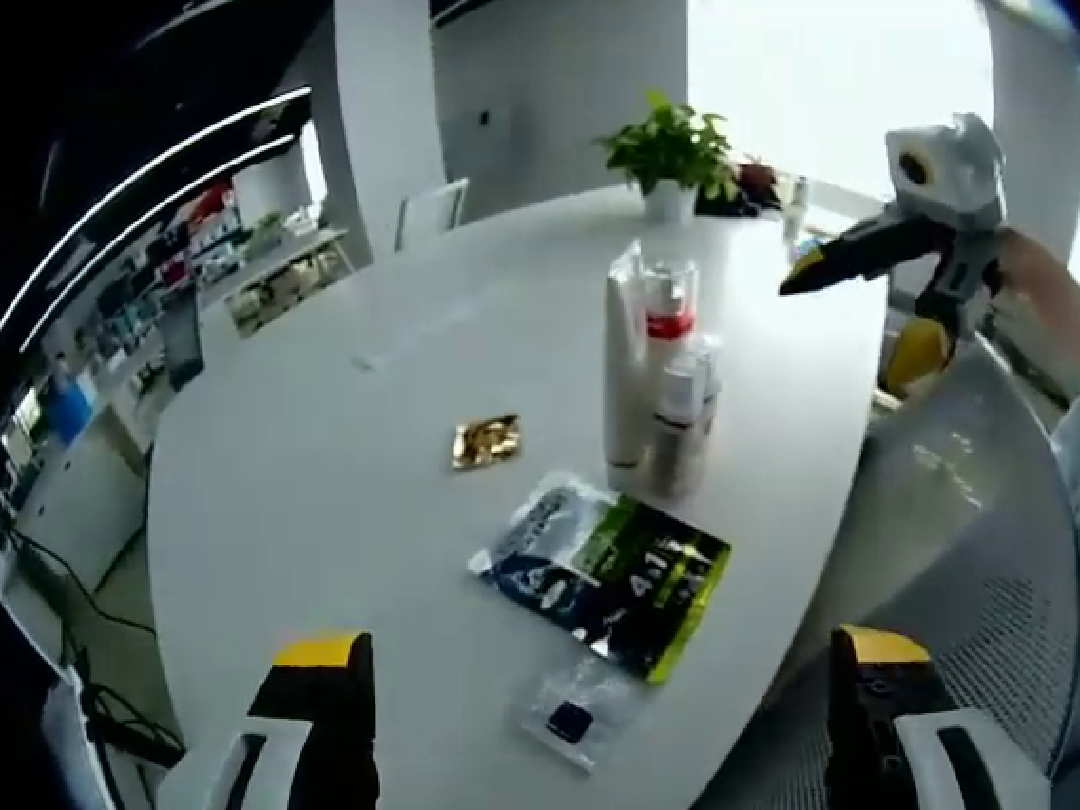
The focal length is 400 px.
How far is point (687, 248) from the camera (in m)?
0.76
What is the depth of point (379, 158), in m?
1.72
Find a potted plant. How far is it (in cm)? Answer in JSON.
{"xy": [668, 147], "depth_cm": 76.4}
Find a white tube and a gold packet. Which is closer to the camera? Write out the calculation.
White tube: pixel (626, 367), depth ≈ 23.1 cm
Gold packet: pixel (485, 442), depth ≈ 36.9 cm
Compare the depths: 23.1 < 36.9
Closer to the camera: white tube
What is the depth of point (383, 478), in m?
0.35
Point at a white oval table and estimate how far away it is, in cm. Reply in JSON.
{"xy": [377, 548], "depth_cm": 29.4}
